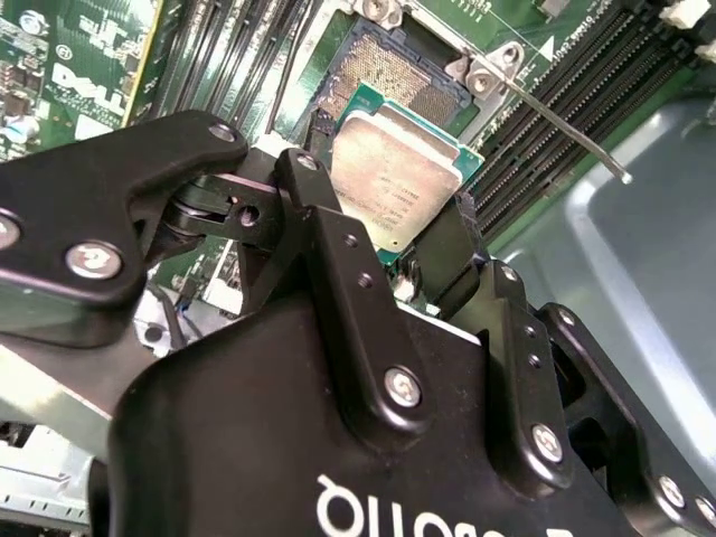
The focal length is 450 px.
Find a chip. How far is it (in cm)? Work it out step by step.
Position in the image: (394, 185)
Opposite edges: (334, 138), (441, 209)
Size in pixels = √((441 − 334)² + (209 − 138)²) = 128 px
Actual size ≈ 4.4 cm
Distance = focal length × actual size ÷ size in pixels = 450 × 4.4 ÷ 128 = 15.5 cm
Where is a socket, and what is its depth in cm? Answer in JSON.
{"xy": [386, 73], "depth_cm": 16.2}
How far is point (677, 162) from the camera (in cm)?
16.2
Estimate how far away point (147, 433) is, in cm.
5.3
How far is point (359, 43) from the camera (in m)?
0.15
